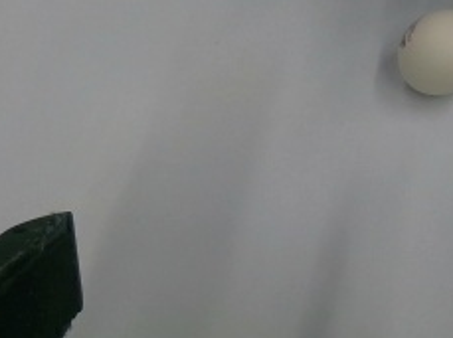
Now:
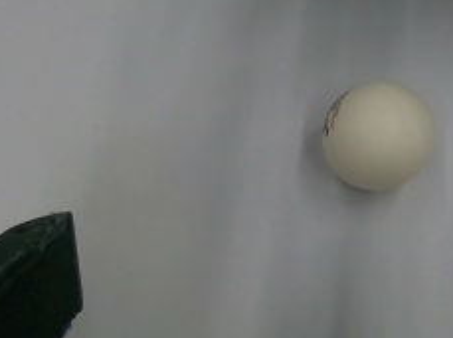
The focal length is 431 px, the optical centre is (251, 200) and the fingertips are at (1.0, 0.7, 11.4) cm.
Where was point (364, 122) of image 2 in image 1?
[431, 40]
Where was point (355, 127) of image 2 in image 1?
[424, 43]
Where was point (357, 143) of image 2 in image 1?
[423, 56]
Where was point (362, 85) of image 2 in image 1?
[437, 11]
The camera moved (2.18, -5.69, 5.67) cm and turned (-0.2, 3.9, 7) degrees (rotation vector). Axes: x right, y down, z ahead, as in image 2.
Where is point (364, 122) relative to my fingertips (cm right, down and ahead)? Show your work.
In image 1: (431, 40)
Lens distortion: small
With the camera's turn undone = (431, 40) rotated by (0.2, -3.9, -7) degrees = (378, 24)
Shift in y = 24 - 122 = -98 px
Pixels from centre = 24 - 200 = -176 px
Depth = (focal length * move down - pixels from centre * move ahead) / shift = (431 * (-5.69) - (-176) * 5.67) / (-98) = (-2452.39 - (-997.92)) / (-98) = -1454.47 / (-98) = 14.8 cm
Right of the camera = (x - centre x) * depth / focal length = (364 - 251) * 14.8 / 431 = 3.9 cm
Down from the camera = (y - centre y) * depth / focal length = (122 - 200) * 14.8 / 431 = -2.7 cm
From the fingertips = (right, down, depth) - fingertips = (3.9, -2.7, 14.8) - (1.0, 0.7, 11.4) = (2.9, -3.4, 3.4) cm
Between the fingers? no
